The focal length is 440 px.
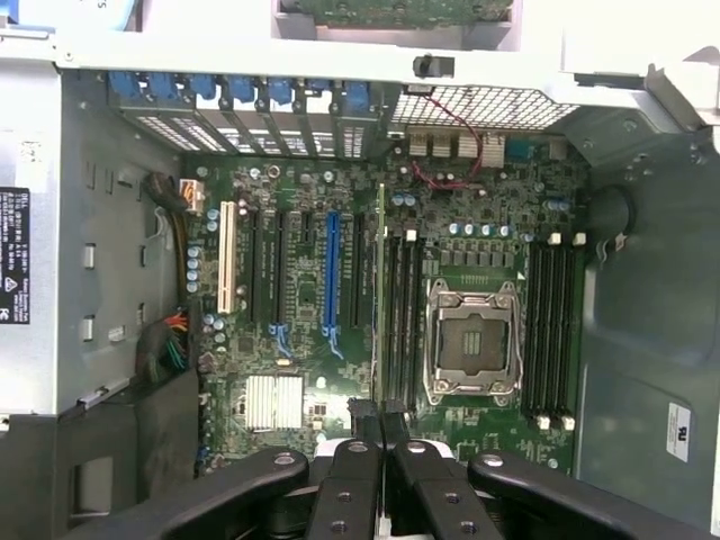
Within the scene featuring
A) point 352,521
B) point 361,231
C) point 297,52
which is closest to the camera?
point 352,521

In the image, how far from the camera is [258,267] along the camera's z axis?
1.142ft

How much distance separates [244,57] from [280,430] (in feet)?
0.896

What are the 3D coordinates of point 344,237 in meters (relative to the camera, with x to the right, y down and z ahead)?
(-0.011, -0.030, 0.355)

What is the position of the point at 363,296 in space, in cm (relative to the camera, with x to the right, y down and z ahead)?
(0.4, 1.7, 35.6)

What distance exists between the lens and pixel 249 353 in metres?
0.356

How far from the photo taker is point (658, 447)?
268 mm

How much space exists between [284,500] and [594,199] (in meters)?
0.341

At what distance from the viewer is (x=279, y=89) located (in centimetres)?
23.0

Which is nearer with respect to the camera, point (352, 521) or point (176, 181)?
point (352, 521)

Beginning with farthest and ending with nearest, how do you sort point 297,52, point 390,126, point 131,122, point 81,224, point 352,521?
point 390,126 > point 131,122 > point 81,224 > point 297,52 > point 352,521

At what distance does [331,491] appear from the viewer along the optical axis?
8.6 cm

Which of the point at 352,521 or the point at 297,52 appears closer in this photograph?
the point at 352,521

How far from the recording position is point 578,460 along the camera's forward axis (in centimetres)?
35.9

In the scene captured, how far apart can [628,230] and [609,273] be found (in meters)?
0.040

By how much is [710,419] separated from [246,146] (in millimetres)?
328

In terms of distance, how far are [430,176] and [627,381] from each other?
0.206 metres

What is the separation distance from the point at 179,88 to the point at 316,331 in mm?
199

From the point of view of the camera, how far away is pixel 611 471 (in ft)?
1.035

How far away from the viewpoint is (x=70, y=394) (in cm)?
21.9

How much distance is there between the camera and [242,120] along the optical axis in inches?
10.41

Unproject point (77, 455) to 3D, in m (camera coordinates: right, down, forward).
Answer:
(-0.140, 0.089, 0.217)
